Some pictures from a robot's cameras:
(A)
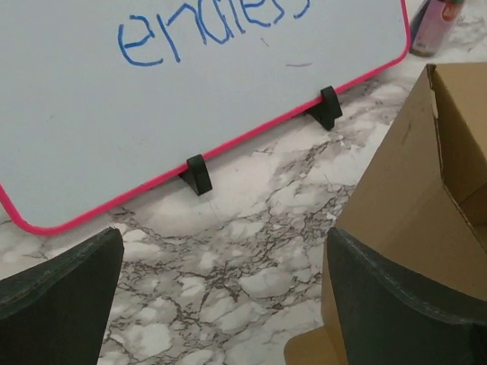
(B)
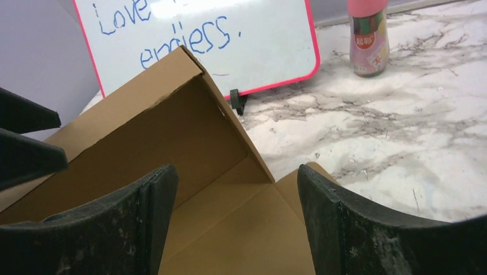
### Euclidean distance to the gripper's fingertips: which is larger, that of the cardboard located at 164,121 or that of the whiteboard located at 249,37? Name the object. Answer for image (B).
whiteboard

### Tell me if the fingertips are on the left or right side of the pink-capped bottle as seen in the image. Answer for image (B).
left

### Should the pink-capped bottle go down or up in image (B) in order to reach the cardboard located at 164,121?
down

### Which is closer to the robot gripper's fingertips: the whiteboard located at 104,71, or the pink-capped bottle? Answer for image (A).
whiteboard

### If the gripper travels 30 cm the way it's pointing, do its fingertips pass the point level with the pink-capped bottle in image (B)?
yes

